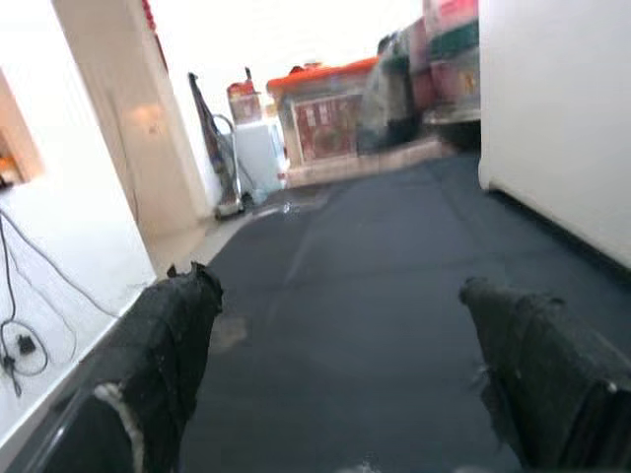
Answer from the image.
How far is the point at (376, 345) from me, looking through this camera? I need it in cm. 31.8 cm
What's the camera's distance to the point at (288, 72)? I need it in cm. 107.8 cm
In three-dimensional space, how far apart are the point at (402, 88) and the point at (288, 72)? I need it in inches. 12.1 in
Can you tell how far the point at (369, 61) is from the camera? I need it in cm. 102.0 cm
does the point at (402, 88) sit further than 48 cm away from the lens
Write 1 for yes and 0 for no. 1
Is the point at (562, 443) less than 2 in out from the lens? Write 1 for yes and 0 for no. 0
